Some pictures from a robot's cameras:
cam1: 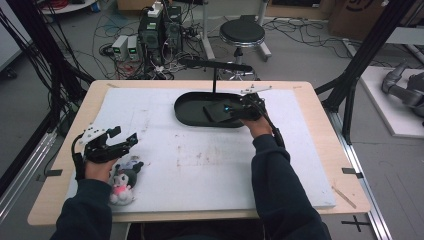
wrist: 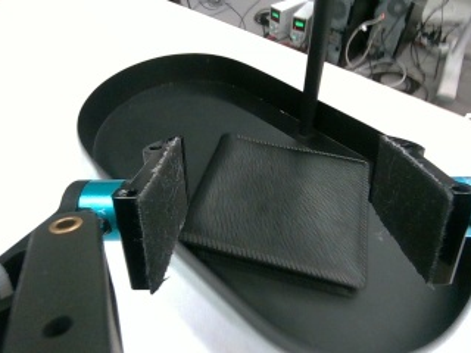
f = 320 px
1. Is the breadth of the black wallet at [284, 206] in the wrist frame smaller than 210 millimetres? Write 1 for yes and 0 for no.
1
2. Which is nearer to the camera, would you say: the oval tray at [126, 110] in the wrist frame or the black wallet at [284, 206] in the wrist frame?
black wallet
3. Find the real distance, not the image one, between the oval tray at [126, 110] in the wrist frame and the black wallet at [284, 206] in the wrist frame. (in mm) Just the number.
173
